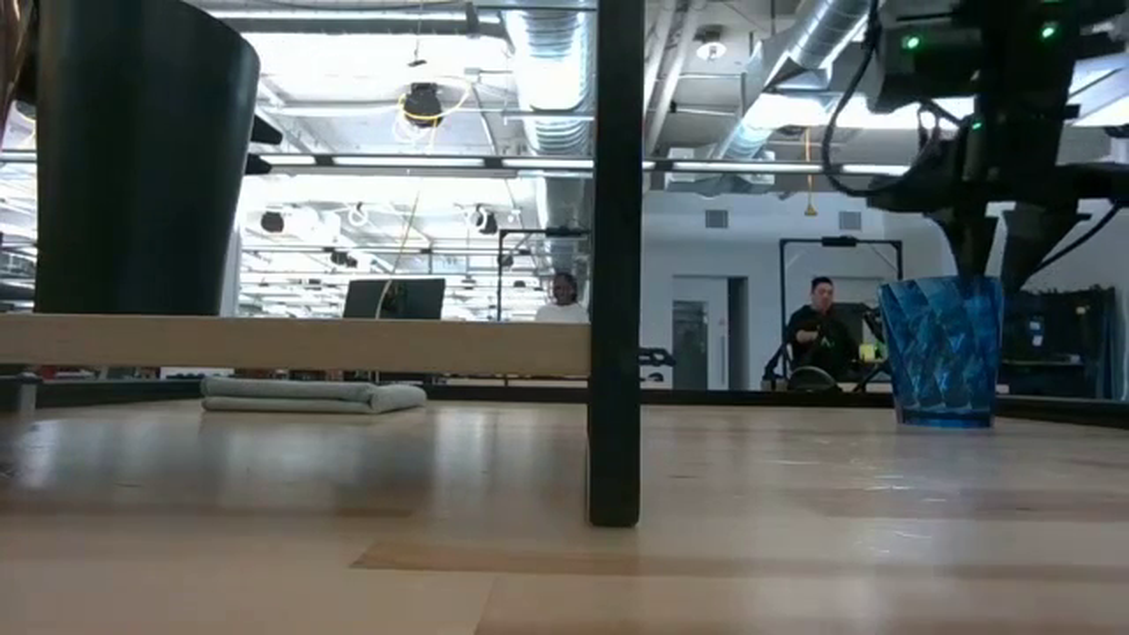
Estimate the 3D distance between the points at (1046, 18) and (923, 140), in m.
0.116
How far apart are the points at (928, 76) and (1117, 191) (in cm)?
15.7
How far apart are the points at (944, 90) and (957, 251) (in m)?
0.126
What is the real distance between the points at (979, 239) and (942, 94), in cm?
11.2
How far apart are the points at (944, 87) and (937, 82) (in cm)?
0.8
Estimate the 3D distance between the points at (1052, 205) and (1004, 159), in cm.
5.7
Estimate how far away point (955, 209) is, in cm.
43.4
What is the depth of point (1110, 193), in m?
0.415
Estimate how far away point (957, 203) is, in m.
0.432
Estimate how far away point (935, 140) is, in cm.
49.0
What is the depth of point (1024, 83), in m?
0.403
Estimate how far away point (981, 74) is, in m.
0.426
